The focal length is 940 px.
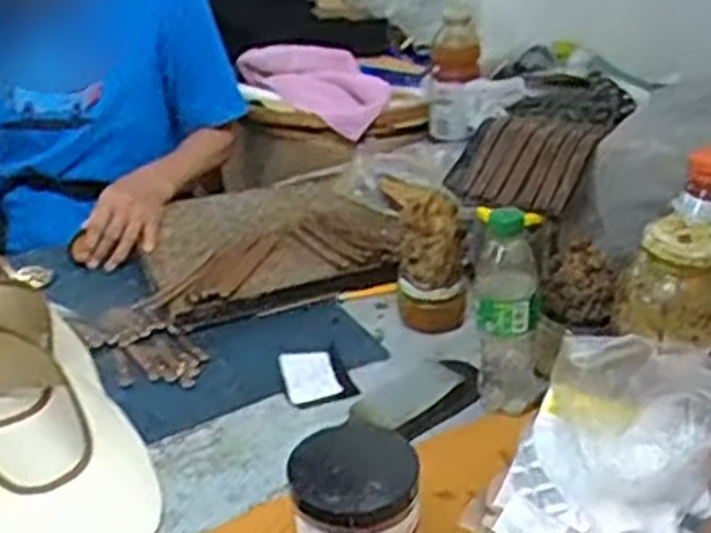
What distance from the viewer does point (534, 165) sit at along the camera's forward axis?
2.973 ft

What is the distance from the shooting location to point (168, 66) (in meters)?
1.24

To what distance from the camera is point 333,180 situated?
118.1cm

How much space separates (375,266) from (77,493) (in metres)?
0.41

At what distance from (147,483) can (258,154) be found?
76.3 cm

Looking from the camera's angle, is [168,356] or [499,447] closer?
[499,447]

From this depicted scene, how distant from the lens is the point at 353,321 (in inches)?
37.69

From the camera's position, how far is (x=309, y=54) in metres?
1.41

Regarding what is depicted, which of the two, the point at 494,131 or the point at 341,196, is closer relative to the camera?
the point at 494,131

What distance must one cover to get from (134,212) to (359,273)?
0.28 m

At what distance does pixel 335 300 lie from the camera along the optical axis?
99.5 centimetres

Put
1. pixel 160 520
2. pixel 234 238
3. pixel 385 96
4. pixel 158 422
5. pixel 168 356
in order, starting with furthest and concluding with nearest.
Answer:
pixel 385 96 → pixel 234 238 → pixel 168 356 → pixel 158 422 → pixel 160 520

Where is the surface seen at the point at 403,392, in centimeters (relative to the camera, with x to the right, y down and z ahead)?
(4.4, 11.4, 85.0)

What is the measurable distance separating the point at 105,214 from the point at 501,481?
1.938 ft

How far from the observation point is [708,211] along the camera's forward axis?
2.561 feet

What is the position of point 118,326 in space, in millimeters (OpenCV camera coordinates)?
(-245, 62, 964)

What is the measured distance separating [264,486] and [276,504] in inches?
0.92

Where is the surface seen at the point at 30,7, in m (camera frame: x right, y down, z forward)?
(-0.414, -0.329, 1.207)

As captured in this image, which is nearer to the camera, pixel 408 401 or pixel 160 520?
pixel 160 520

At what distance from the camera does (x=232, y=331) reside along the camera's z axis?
0.96 metres

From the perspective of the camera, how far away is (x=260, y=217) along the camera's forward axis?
3.661 ft

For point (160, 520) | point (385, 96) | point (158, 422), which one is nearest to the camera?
point (160, 520)

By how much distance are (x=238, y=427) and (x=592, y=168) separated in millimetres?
434
